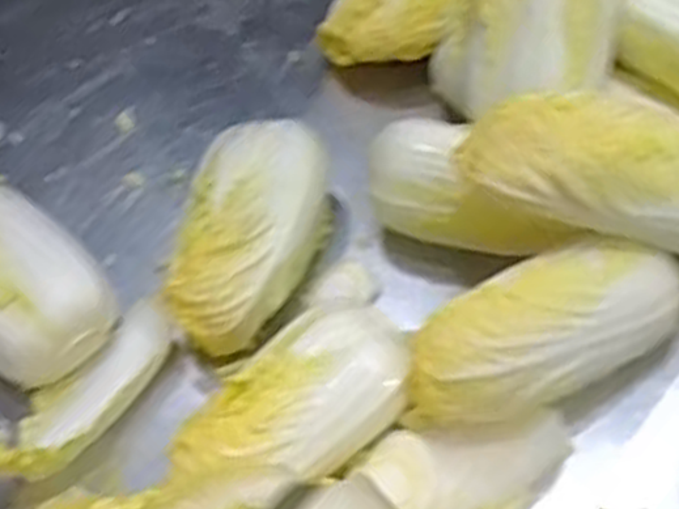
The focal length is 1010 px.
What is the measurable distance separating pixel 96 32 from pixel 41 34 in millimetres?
41

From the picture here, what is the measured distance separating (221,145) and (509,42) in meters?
0.175

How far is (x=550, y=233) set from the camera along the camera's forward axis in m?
0.555

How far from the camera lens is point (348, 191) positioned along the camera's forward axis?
659mm

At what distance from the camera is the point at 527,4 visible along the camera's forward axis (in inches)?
20.85

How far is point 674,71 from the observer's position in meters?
0.544

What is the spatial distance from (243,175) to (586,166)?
19.1 cm

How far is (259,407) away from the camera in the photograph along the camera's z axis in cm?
49.6

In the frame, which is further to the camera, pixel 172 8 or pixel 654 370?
pixel 172 8

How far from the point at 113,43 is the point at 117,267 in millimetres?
193

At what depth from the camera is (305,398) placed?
49.6 cm

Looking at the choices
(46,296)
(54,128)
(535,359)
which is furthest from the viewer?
(54,128)

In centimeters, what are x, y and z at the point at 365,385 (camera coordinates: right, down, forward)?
(1.3, 6.4, 49.8)

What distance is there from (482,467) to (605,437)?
0.066 m

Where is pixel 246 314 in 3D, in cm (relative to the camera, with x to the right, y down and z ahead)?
(-5.1, 3.3, 55.2)

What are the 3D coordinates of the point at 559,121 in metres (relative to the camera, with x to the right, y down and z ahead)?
(0.105, -0.064, 0.483)

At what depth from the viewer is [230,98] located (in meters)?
0.684

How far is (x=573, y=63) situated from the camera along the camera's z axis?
0.526 meters

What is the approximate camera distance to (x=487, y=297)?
0.495 meters

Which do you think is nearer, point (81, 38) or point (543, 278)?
point (543, 278)

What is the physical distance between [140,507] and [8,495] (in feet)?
0.344

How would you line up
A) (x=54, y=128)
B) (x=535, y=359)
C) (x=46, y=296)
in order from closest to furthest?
(x=535, y=359), (x=46, y=296), (x=54, y=128)
